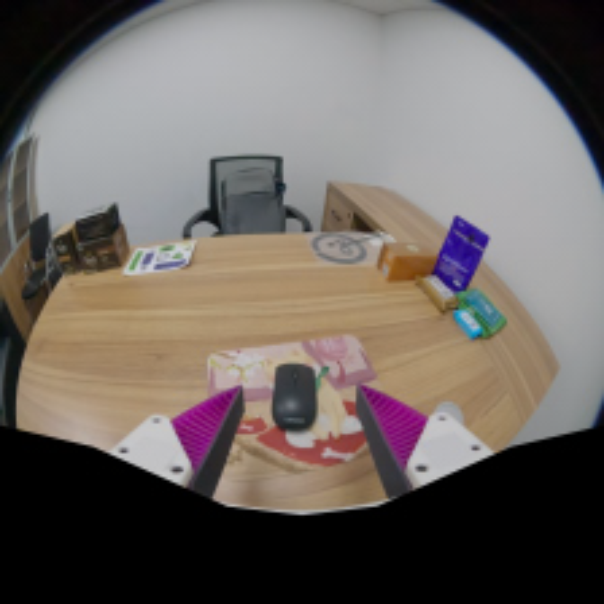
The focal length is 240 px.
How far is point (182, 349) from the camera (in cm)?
35.2
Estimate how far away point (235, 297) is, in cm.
46.0
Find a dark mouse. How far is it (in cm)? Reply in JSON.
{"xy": [295, 397], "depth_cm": 28.6}
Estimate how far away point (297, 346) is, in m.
0.384
